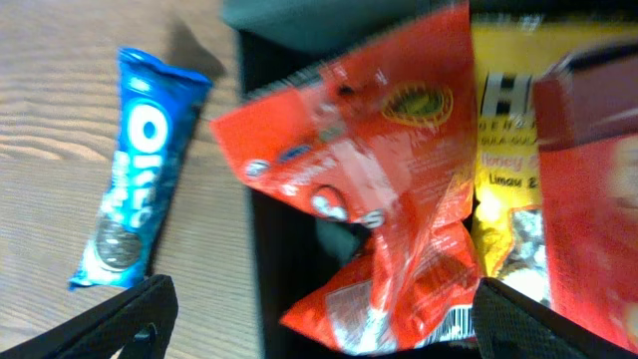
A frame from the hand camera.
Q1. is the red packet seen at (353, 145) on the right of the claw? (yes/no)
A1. Yes

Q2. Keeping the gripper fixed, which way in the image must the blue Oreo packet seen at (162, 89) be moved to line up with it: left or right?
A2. Right

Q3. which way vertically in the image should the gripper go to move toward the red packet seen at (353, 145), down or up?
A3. Up

